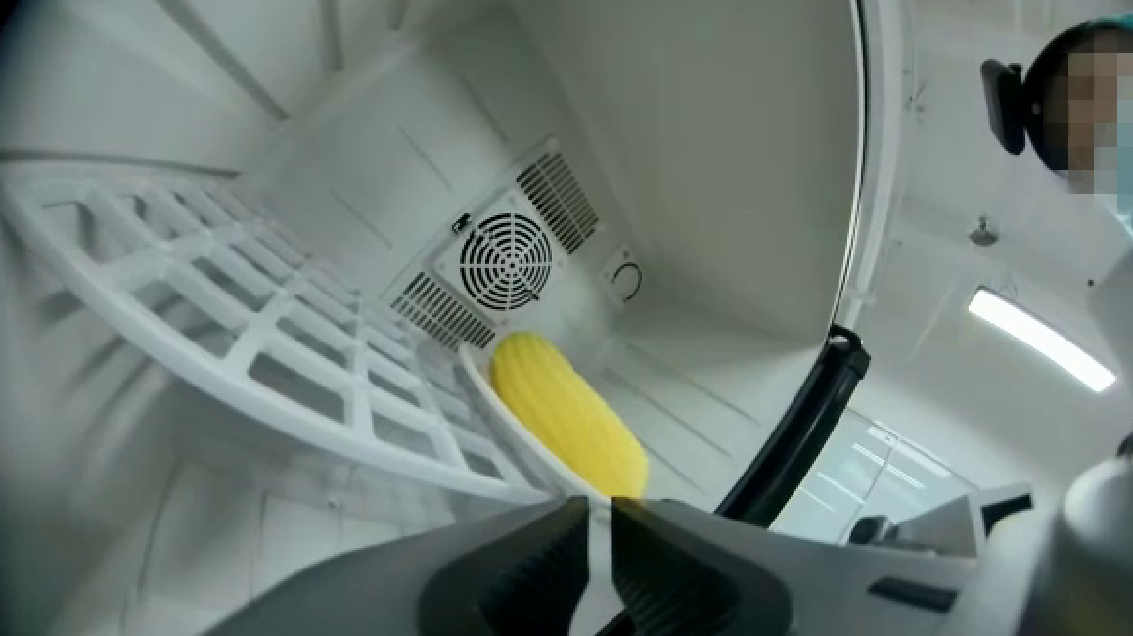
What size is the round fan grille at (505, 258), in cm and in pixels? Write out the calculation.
Physical span: about 7.8 cm
Edge pixels: (505, 214), (505, 310)
Span in the image = 310 - 214 = 96 px
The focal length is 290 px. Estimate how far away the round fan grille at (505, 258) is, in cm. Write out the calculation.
Distance from the camera = focal length * physical span / span in the image = 290 * 7.8 / 96 = 23.6 cm
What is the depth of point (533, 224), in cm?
22.6
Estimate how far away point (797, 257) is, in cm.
19.3
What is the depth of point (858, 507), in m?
1.87
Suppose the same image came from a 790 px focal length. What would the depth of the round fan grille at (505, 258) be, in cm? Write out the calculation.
Distance from the camera = focal length * physical span / span in the image = 790 * 7.8 / 96 = 64.2 cm
